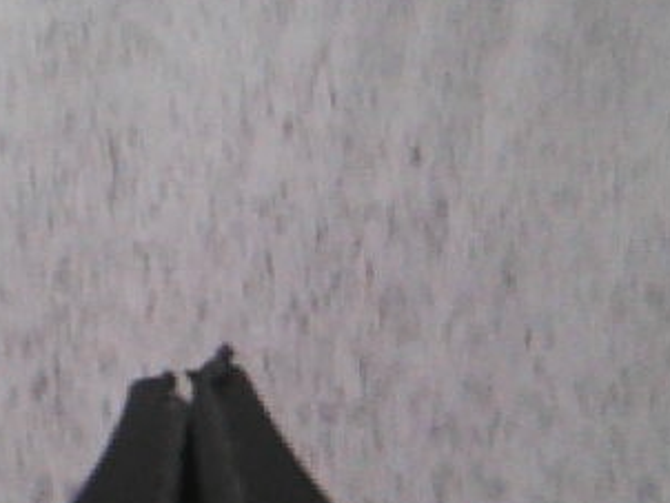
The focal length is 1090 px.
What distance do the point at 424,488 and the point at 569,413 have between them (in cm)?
3.5

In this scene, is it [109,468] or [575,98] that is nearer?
[109,468]

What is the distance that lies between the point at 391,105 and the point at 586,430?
0.336 ft

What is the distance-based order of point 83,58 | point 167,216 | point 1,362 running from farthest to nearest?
point 83,58 > point 167,216 > point 1,362

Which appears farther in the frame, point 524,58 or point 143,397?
point 524,58

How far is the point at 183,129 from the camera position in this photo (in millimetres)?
251

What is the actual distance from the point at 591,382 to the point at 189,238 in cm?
8.1

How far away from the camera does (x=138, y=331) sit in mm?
199

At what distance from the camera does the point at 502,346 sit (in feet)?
0.708

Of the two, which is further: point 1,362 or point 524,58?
point 524,58

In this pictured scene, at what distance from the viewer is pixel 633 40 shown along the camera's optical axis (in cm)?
32.6

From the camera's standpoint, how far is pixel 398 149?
0.855 feet

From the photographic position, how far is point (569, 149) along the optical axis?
10.79 inches

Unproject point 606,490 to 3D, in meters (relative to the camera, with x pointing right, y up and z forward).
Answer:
(0.044, -0.039, 0.194)

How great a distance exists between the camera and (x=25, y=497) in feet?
0.552

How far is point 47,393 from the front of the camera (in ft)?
0.605

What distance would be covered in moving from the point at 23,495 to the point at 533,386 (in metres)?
0.094

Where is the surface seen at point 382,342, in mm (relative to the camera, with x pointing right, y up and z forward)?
(9, -17, 210)

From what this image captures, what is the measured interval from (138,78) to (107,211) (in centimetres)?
5.3

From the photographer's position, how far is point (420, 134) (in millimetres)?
267

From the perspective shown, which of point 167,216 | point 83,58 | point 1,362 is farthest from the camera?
point 83,58

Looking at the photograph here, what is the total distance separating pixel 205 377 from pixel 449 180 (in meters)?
0.152

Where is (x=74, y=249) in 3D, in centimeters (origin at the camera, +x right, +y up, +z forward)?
(-5.1, 0.0, 21.3)
